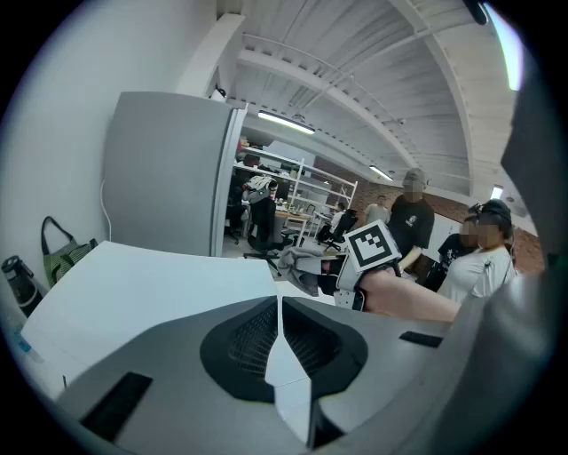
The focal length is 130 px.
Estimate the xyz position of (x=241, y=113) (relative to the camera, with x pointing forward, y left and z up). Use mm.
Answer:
(449, 176, 462)

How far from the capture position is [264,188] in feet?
4.629

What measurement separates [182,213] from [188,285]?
1.255 ft

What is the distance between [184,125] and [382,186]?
4.866 meters

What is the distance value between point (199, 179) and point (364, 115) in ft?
8.243

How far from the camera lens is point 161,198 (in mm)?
428

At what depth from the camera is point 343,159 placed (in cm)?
333.2

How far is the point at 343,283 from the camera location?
18.7 centimetres

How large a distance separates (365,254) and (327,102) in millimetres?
2517

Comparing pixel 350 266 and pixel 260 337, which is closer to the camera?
pixel 260 337

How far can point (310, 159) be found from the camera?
3.480 metres

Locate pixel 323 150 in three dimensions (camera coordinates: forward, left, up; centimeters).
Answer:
(306.9, -99.2, 187.0)

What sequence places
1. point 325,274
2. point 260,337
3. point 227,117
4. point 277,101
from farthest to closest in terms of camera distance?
1. point 277,101
2. point 227,117
3. point 325,274
4. point 260,337

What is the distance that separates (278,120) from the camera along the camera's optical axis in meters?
2.071

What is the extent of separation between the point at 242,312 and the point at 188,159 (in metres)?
0.594

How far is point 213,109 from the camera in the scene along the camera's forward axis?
0.405 metres

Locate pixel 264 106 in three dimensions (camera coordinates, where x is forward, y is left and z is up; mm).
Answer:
(2050, 366, 2255)

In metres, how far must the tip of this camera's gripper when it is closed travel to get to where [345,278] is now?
0.119

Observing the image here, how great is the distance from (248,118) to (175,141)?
9.254 ft

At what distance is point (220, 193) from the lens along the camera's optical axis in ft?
1.740

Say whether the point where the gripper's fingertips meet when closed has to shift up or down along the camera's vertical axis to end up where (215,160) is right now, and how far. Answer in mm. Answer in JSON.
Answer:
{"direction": "up", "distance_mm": 315}

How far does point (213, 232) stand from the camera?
22.18 inches

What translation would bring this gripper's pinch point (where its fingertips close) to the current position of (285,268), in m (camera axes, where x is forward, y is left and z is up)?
(0.180, 0.005, -0.045)

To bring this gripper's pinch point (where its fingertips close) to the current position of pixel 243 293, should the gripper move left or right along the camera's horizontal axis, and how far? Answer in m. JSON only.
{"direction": "left", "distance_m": 0.095}

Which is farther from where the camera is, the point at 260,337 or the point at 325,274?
the point at 325,274

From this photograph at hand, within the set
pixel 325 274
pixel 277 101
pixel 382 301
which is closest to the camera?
pixel 382 301

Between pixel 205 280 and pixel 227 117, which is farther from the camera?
pixel 227 117
